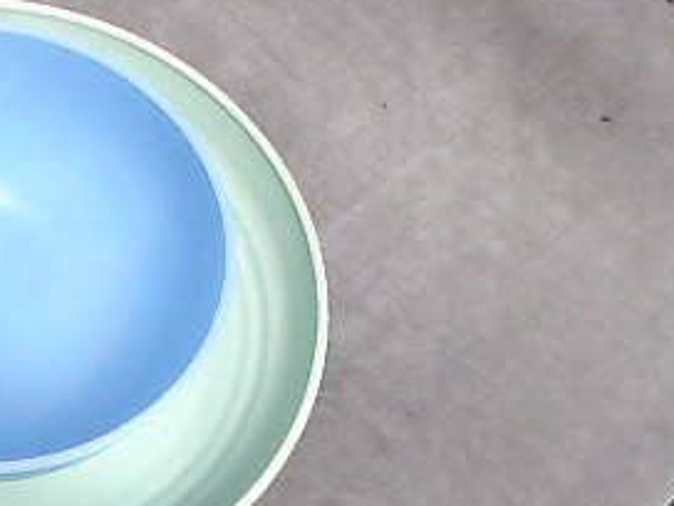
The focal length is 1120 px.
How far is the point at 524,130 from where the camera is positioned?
1.467 feet

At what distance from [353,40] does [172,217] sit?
134 millimetres

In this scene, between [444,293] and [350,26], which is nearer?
[444,293]

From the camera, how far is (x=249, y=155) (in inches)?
14.64

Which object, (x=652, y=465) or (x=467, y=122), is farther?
(x=467, y=122)

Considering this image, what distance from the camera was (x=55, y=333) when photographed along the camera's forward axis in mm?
337

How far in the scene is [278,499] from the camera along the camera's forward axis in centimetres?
34.5

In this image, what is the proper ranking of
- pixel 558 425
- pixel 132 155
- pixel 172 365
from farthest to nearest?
pixel 558 425, pixel 132 155, pixel 172 365

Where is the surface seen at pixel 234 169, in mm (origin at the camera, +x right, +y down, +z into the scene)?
(-34, -27, 370)

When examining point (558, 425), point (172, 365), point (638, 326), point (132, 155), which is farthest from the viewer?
point (638, 326)

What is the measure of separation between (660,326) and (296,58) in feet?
0.541

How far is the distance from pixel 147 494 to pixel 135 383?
35 millimetres

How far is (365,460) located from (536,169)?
0.142 meters

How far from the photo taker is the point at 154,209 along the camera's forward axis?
13.59 inches

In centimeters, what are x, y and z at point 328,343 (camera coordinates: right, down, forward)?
(-0.3, 3.0, 37.7)

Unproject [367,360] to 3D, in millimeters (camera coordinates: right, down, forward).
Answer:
(10, 36, 377)

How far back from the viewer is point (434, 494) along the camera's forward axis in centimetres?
36.0

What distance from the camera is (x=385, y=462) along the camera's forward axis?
0.361 m

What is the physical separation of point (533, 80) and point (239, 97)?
12.4 centimetres

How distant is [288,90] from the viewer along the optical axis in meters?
0.420

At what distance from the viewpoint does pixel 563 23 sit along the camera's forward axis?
0.483m

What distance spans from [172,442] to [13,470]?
0.160ft

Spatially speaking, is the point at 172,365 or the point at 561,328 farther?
the point at 561,328
